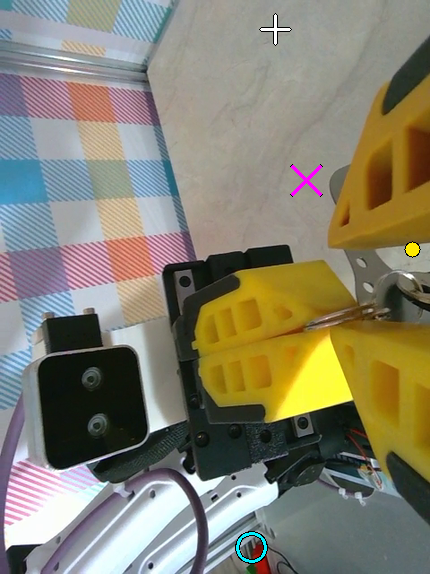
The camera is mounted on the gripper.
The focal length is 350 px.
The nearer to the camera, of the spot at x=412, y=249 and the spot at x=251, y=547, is the spot at x=412, y=249.
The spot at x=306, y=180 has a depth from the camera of 465 mm.
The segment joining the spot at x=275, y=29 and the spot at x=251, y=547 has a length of 947 mm.
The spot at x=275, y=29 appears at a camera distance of 459 mm.
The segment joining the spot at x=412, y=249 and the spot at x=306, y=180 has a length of 166 mm.
